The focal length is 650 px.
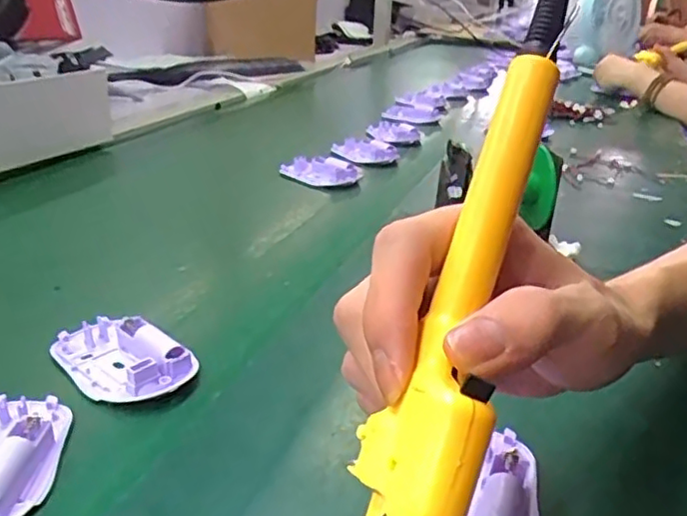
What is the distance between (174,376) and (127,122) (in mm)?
602

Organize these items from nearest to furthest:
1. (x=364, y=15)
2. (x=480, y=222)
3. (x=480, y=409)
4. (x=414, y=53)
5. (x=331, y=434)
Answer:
(x=480, y=409)
(x=480, y=222)
(x=331, y=434)
(x=414, y=53)
(x=364, y=15)

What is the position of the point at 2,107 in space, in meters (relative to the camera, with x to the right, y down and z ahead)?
(-0.326, -0.144, 0.625)

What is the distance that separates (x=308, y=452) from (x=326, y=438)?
0.011 metres

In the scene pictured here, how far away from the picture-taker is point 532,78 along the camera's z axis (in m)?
0.201

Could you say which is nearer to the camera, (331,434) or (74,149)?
(331,434)

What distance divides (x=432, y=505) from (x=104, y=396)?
0.248 meters

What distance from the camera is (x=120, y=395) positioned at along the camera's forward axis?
348mm

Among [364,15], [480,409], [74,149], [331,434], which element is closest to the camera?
[480,409]

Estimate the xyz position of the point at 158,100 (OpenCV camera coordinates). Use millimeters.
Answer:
(-279, -237, 985)

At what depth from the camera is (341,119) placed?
4.689ft

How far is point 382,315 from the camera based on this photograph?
0.184 metres

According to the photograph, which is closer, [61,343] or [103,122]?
[61,343]

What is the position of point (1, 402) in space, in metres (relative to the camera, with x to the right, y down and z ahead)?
(-0.174, 0.073, 0.333)

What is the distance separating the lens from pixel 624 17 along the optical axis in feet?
4.746

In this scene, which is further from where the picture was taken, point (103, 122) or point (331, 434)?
point (103, 122)

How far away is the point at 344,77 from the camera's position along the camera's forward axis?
1.439 m

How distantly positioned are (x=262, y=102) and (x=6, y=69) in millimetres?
471

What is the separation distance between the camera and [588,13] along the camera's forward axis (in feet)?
4.612

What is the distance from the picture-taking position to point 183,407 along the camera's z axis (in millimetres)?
347

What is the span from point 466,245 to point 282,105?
99.7 centimetres

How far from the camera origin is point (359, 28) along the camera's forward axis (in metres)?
1.986

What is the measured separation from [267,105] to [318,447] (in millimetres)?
859
